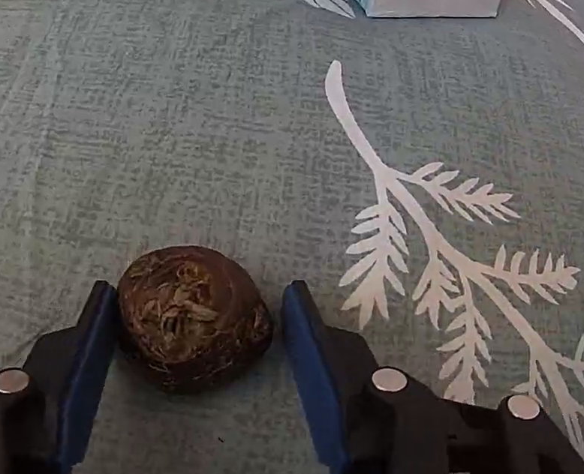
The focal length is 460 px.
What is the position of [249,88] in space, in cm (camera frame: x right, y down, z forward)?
(-1.6, -5.8, 17.3)

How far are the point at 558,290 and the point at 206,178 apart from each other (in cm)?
13.4

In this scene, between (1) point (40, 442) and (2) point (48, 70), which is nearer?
(1) point (40, 442)

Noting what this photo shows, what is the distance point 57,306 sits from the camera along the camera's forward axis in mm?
121

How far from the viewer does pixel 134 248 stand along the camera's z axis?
13.4 centimetres

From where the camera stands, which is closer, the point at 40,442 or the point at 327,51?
the point at 40,442

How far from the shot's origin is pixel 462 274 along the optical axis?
0.480 feet

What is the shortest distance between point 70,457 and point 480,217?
0.482ft

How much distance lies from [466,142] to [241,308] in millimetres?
118

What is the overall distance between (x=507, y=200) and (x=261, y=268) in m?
0.099

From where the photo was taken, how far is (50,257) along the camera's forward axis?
0.418 ft

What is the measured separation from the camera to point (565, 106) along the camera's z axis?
20.2 cm

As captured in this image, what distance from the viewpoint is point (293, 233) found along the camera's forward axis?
0.144m

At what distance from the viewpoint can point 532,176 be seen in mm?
174

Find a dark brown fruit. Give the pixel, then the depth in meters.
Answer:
[194, 318], 0.105 meters

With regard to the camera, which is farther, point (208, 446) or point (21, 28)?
point (21, 28)

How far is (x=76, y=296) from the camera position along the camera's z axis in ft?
0.405

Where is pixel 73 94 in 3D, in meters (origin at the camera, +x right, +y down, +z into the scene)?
(-0.085, -0.055, 0.159)
